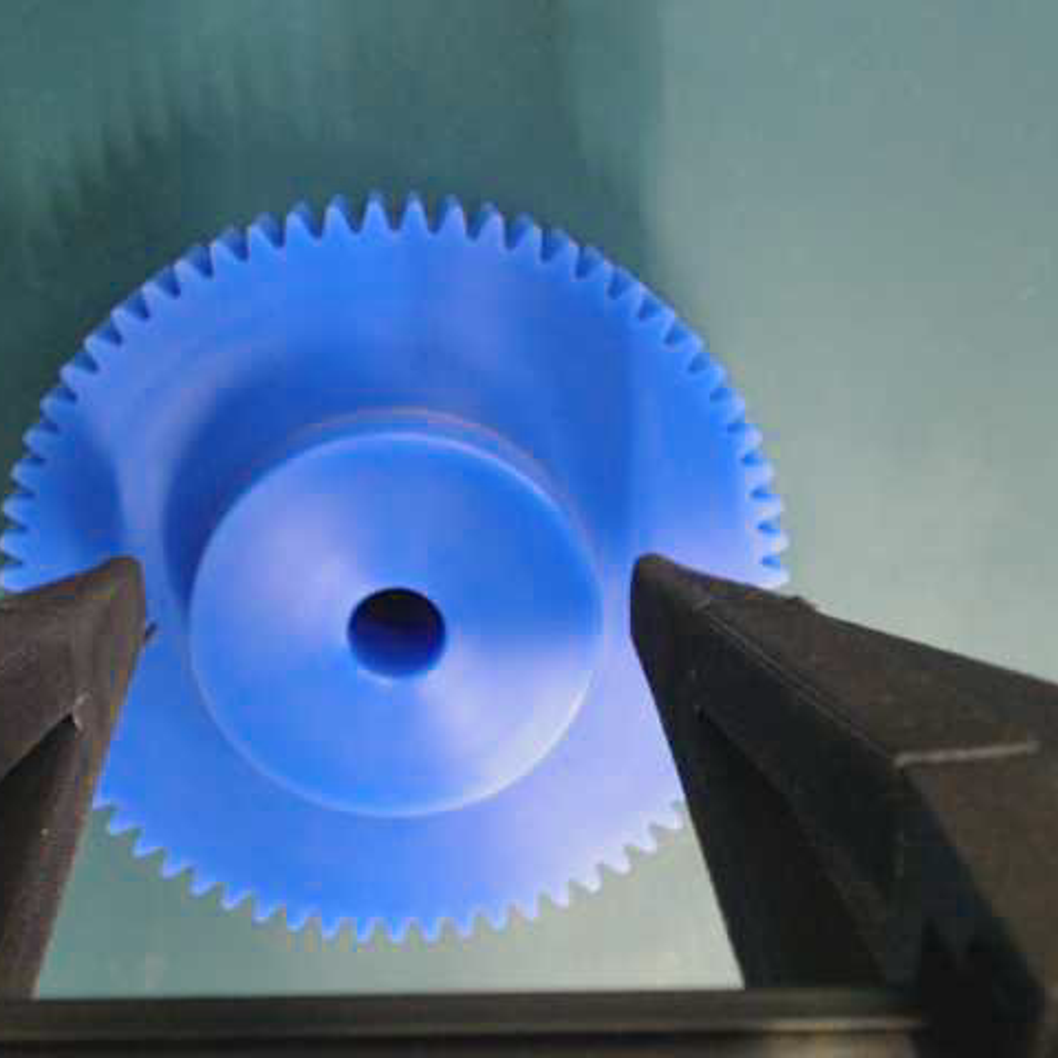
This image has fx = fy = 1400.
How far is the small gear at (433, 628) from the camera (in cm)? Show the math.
Real span ≈ 10.2 cm
Opposite edges: (252, 225), (556, 902)
Apparent span = √((556 - 252)² + (902 - 225)²) = 742 px
Depth = focal length × real span / apparent span = 1400 × 10.2 / 742 = 19.2 cm
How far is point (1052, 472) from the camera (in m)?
0.195
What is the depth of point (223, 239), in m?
0.171
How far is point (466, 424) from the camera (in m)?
0.173
